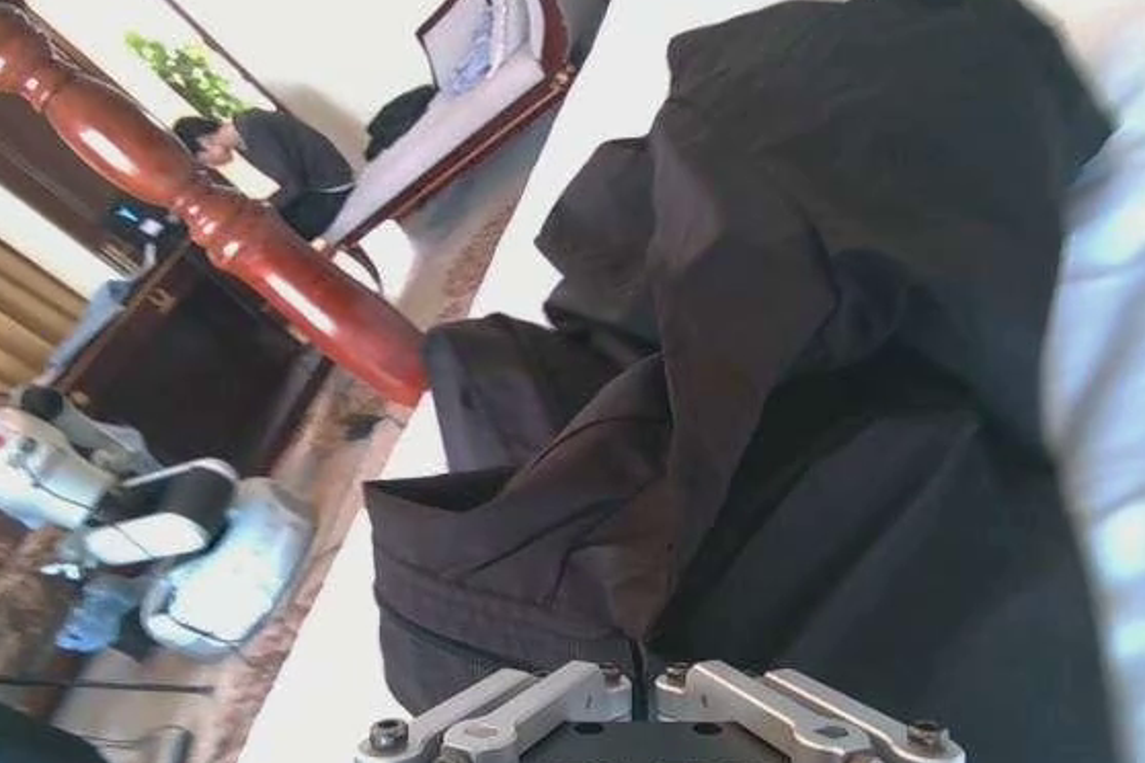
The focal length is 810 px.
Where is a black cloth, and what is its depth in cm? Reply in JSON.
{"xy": [401, 113], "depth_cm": 398.4}
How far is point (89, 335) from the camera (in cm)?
301.5
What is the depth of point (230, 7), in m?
3.951
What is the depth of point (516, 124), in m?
3.327
